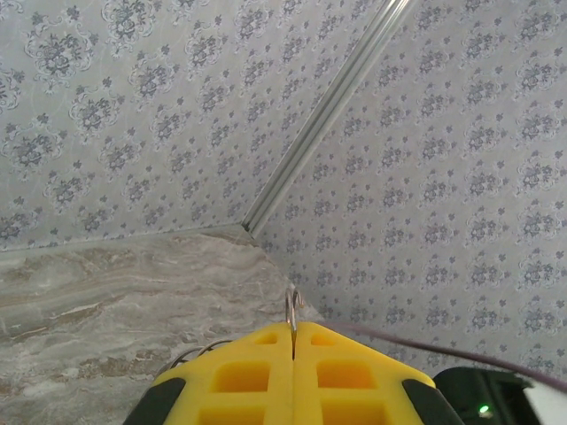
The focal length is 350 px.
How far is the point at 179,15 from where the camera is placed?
0.44 metres

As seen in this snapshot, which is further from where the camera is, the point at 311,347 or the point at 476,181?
the point at 476,181

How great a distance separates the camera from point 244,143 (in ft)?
2.35

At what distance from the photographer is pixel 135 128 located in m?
0.52

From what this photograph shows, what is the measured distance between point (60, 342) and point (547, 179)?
0.79 metres

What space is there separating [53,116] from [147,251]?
0.29 meters

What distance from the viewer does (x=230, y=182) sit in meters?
0.78

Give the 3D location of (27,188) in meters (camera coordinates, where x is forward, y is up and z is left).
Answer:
(0.462, 0.034, 0.351)

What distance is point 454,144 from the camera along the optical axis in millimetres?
682

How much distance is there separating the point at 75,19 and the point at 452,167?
2.133ft

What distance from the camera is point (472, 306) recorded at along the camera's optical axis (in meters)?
0.68

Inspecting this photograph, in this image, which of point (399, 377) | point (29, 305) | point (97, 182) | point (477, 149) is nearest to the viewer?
point (399, 377)

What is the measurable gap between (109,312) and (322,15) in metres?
0.60

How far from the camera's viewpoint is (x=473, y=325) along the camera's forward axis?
0.68 meters

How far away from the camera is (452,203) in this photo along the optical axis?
0.69 meters

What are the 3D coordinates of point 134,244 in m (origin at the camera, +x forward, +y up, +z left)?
(0.637, -0.058, 0.283)

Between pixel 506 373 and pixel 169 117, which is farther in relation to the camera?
pixel 169 117
